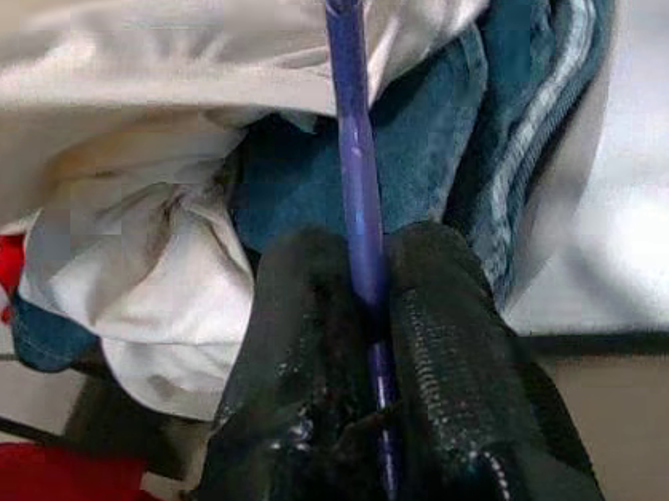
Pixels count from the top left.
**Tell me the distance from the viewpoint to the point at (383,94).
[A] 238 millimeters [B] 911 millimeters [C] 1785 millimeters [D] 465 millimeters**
[A] 238 millimeters

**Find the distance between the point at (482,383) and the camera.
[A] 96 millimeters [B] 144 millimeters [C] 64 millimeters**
[C] 64 millimeters

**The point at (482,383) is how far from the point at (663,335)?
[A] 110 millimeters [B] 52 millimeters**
[A] 110 millimeters

